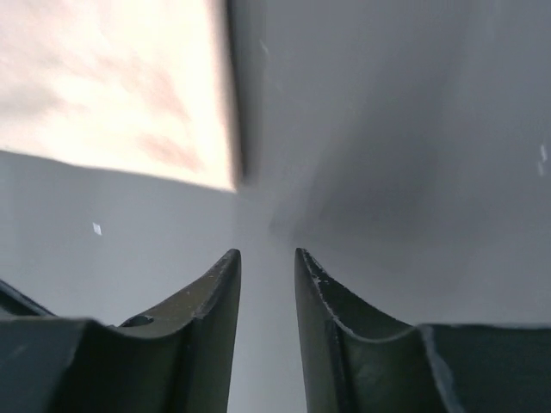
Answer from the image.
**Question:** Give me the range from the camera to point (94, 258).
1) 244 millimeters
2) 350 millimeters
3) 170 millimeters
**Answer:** 1

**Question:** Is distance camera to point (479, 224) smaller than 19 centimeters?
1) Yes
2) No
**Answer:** 1

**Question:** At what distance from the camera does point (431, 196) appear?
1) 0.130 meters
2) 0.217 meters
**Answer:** 1

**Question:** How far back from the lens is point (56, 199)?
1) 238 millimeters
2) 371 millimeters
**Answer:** 1

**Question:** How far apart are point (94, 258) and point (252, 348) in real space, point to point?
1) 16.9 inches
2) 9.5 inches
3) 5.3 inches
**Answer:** 3

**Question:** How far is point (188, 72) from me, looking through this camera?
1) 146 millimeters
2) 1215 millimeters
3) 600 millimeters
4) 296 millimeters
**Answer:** 1

